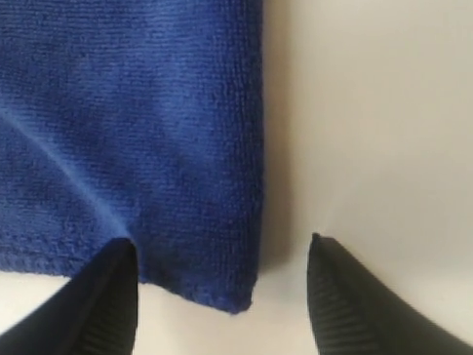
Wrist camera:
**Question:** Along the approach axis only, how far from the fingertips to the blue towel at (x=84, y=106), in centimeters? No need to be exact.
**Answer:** 2cm

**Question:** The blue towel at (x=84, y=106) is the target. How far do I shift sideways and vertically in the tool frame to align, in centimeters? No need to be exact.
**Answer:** 4cm left, 4cm up

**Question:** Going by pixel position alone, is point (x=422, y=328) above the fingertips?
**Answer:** no

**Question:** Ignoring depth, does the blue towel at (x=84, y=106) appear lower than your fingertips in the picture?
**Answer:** no

